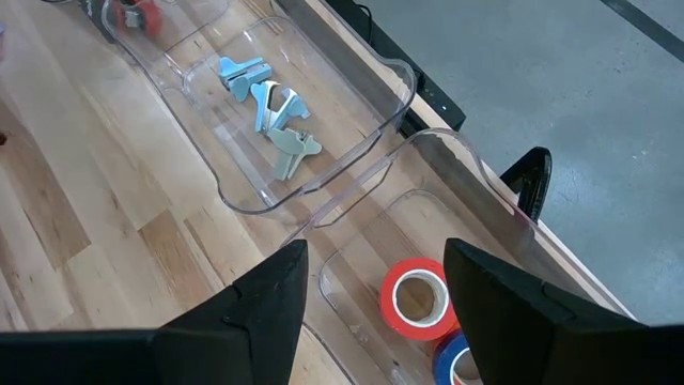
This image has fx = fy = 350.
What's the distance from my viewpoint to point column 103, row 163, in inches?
Its depth is about 14.7 in.

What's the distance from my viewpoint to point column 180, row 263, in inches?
Its depth is about 13.3 in.

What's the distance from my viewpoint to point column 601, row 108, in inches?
Its depth is about 48.8 in.

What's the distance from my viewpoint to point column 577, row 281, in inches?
Its depth is about 10.9 in.

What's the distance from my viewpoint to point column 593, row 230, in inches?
Its depth is about 44.4 in.

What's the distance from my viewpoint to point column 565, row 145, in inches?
Its depth is about 47.7 in.

